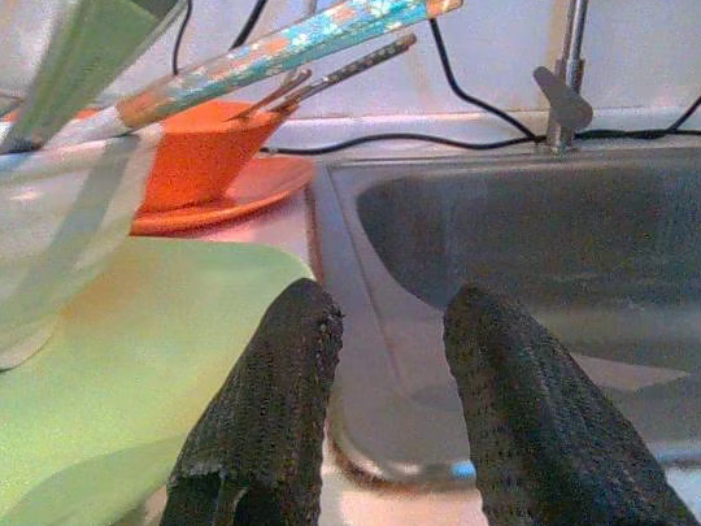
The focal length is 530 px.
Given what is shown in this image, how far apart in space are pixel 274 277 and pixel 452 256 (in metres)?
0.313

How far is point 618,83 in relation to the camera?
568 mm

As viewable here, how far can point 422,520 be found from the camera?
11.1 cm

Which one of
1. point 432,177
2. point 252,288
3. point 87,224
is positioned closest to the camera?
point 87,224

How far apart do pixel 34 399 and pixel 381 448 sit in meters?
0.096

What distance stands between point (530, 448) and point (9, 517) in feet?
0.335

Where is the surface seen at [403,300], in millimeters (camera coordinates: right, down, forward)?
(22, 16, 219)

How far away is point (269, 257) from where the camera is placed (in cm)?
22.8

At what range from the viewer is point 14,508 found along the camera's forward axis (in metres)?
0.105

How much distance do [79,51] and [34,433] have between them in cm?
9.4

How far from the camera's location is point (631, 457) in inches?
2.35

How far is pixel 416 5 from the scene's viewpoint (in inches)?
4.56

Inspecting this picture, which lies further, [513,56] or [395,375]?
[513,56]

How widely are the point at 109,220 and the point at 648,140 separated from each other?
1.931ft

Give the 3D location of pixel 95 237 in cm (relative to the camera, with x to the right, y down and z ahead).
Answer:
(-7.2, -0.7, 14.8)

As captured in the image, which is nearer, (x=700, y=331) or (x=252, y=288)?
(x=252, y=288)

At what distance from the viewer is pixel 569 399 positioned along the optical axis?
66mm

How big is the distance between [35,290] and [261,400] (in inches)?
4.19

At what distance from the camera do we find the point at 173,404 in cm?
14.1

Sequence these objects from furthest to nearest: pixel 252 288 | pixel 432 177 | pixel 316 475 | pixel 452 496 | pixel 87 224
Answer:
pixel 432 177 > pixel 252 288 > pixel 87 224 > pixel 452 496 > pixel 316 475

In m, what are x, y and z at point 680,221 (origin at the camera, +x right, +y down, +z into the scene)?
(0.322, -0.040, 0.512)

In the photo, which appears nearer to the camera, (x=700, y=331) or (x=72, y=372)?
(x=72, y=372)

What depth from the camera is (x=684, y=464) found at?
124 millimetres
